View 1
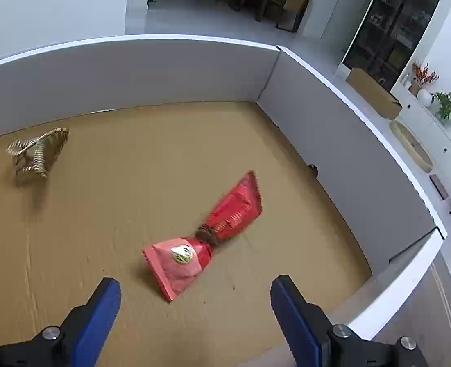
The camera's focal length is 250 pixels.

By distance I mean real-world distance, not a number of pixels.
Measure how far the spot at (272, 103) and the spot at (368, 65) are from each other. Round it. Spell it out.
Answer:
Three hundred thirty-eight centimetres.
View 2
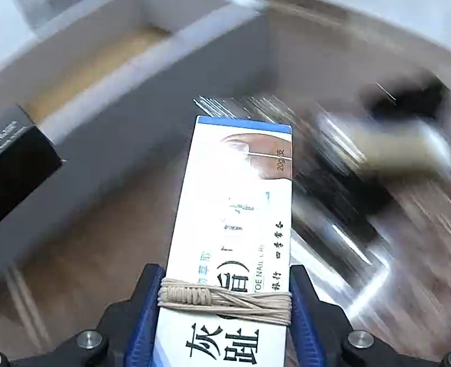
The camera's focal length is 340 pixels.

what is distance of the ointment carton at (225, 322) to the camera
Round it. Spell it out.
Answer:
Ten centimetres.
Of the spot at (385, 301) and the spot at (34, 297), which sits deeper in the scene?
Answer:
The spot at (34, 297).
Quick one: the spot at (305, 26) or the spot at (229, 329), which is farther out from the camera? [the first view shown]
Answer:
The spot at (305, 26).
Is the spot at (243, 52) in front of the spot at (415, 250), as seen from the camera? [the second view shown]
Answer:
No.
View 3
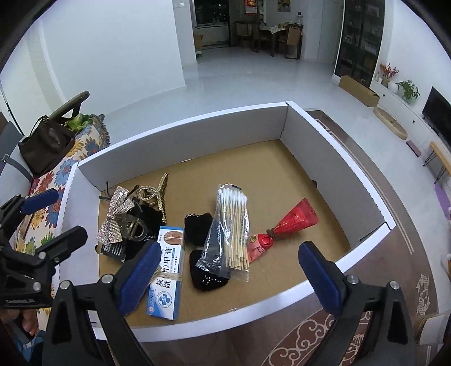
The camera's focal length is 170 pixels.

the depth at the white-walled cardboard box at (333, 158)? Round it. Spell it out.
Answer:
Twenty-nine centimetres.
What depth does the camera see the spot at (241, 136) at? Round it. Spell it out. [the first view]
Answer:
Twenty-eight centimetres.
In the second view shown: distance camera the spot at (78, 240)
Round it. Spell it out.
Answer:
Thirty-six centimetres.
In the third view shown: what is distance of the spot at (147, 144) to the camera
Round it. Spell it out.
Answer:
Thirty-four centimetres.
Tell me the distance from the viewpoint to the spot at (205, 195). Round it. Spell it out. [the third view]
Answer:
Thirty-seven centimetres.
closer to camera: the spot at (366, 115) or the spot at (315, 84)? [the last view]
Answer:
The spot at (366, 115).
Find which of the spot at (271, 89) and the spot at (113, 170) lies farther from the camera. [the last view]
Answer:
The spot at (271, 89).
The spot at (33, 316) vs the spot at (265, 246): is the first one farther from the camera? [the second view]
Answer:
Yes.
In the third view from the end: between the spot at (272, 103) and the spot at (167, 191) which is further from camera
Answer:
The spot at (272, 103).
